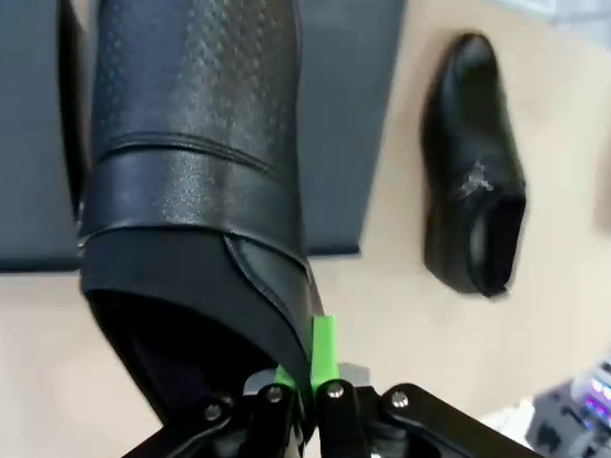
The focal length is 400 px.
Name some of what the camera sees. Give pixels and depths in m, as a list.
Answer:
- held shoe (187,125): 0.102 m
- stand (4,125): 0.211 m

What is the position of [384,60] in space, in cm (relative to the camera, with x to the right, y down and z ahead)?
(5.6, -12.0, 26.7)

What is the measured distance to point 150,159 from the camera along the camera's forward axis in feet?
0.327

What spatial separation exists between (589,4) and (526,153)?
6.277 feet

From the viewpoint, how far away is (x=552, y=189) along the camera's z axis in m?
0.483

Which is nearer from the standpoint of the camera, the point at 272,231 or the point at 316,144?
the point at 272,231

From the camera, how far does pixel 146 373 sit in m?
0.123

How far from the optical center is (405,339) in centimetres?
47.0

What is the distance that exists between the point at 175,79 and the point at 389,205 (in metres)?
0.334

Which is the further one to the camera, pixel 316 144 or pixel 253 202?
pixel 316 144

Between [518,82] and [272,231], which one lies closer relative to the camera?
[272,231]

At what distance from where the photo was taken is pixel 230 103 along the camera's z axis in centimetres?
10.8

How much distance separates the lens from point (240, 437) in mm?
98

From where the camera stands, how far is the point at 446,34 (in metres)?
0.376

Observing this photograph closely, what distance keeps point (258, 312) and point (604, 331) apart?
2.760 ft

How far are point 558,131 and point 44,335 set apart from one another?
0.663 m

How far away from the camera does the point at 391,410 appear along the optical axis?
0.094 m

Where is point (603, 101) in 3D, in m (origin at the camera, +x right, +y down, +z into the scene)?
(0.458, -0.198, 0.478)
